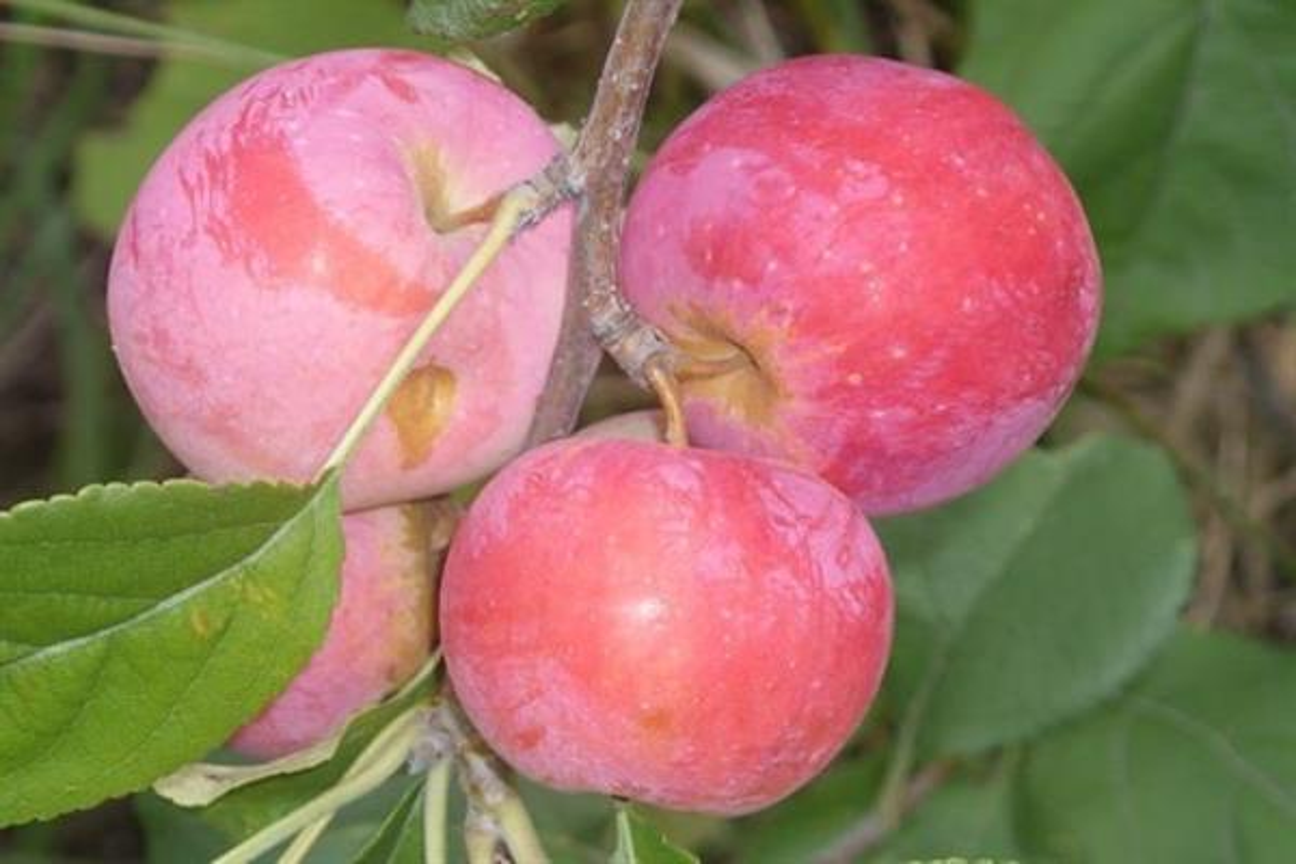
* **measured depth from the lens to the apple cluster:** 16 inches
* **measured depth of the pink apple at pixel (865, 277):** 16 inches
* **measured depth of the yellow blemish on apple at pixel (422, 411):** 17 inches
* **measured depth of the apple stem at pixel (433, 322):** 16 inches
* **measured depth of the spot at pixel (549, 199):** 17 inches
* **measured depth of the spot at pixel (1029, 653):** 25 inches
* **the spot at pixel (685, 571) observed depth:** 16 inches
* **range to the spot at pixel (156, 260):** 17 inches
